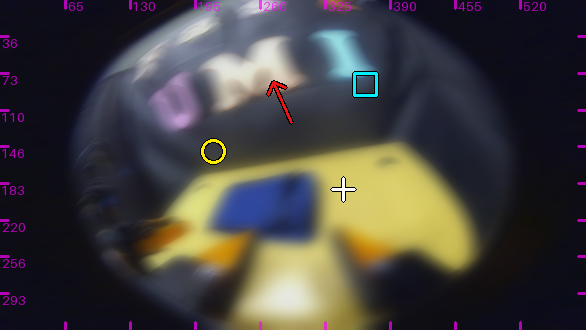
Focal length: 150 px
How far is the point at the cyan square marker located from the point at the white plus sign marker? Close to 0.469 metres.
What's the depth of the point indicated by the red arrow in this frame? 0.451 metres.
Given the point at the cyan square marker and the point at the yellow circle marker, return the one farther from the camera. The point at the yellow circle marker is more distant.
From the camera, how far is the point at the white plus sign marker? Around 0.431 metres.
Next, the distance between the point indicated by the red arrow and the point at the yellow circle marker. It's about 0.442 metres.
